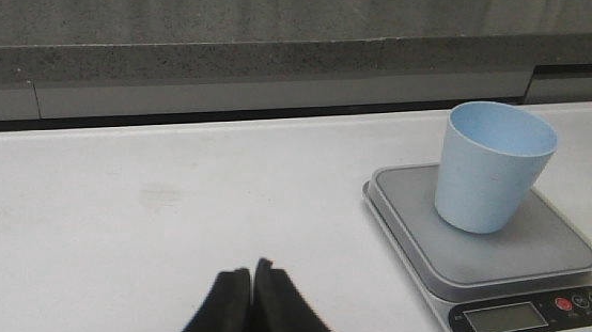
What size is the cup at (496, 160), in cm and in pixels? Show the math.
Physical span ≈ 10.1 cm
Edge pixels: (481, 233), (508, 104)
Span in the image = √((508 - 481)² + (233 - 104)²) = 132 px
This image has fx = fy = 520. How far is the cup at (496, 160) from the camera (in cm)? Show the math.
Distance = focal length × physical span / span in the image = 520 × 10.1 / 132 = 39.8 cm
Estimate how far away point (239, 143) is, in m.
0.571
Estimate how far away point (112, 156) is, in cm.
54.1
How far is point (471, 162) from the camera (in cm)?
37.5
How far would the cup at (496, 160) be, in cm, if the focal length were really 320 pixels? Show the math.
Distance = focal length × physical span / span in the image = 320 × 10.1 / 132 = 24.5 cm
